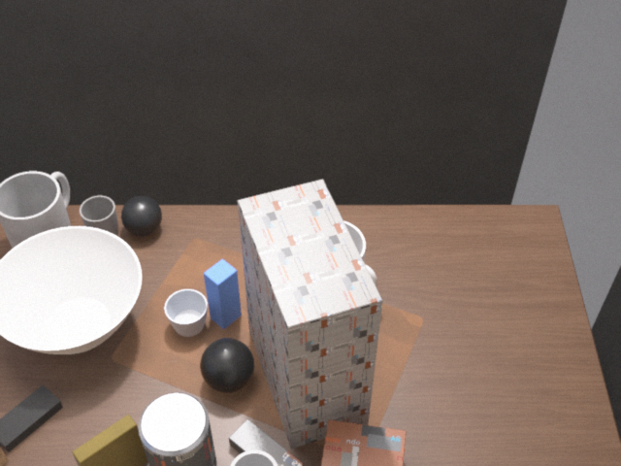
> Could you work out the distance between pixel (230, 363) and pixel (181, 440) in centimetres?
13.7
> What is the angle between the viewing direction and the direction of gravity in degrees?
40
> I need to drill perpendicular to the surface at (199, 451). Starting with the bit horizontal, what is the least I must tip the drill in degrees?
0
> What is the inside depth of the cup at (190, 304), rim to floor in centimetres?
3.5
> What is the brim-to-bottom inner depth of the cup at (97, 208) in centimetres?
4.4
